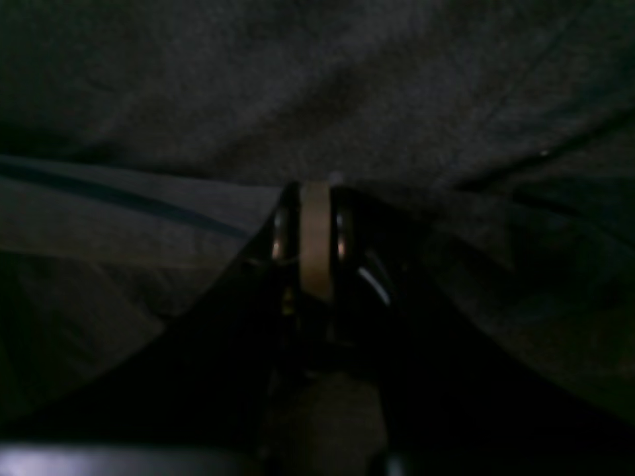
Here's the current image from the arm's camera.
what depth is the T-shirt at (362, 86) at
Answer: The distance from the camera to the T-shirt at (362, 86) is 13.1 cm.
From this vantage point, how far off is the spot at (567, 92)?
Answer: Judging by eye, the spot at (567, 92) is 10.9 cm from the camera.
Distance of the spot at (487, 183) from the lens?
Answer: The image puts the spot at (487, 183) at a depth of 12.3 cm.
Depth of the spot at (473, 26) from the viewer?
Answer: The distance from the camera to the spot at (473, 26) is 11.5 cm.
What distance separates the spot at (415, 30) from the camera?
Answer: The scene depth at the spot at (415, 30) is 12.1 cm.
